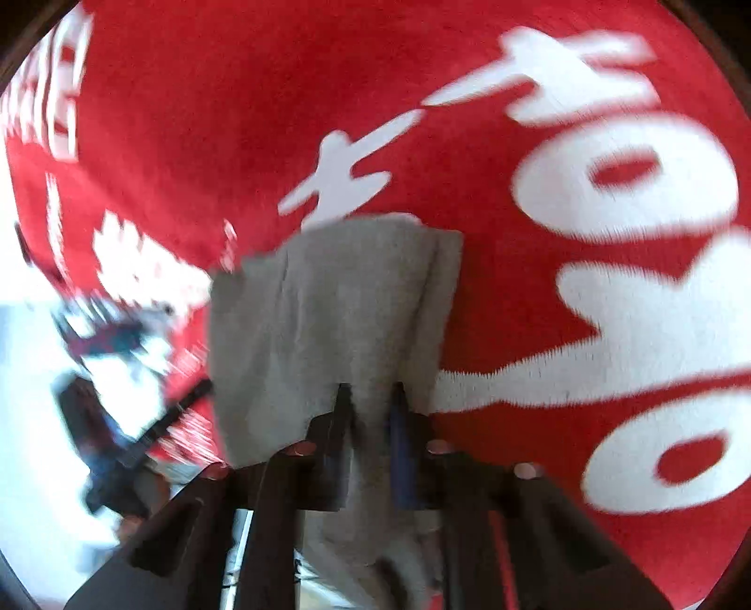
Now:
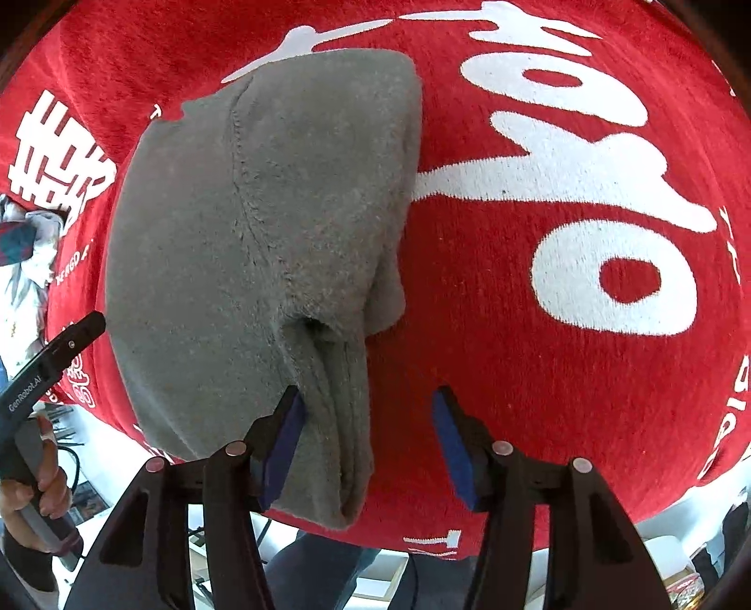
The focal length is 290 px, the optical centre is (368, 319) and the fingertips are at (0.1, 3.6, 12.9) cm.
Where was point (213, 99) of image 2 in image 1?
[263, 267]
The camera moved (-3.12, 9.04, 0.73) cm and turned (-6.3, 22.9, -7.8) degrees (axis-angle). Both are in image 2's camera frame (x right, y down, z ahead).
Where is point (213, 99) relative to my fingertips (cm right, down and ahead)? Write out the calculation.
In image 1: (263, 267)
Lens distortion: too large to triangulate
Depth by eye ≈ 14.2 cm
Right of the camera ≈ -11.3 cm
Down from the camera ≈ -16.1 cm
Offset = (right, down, depth) - fingertips = (-11.3, -16.1, 14.2) - (0.1, 3.6, 12.9) = (-11.4, -19.7, 1.3) cm
Is that point where the fingertips would close? no
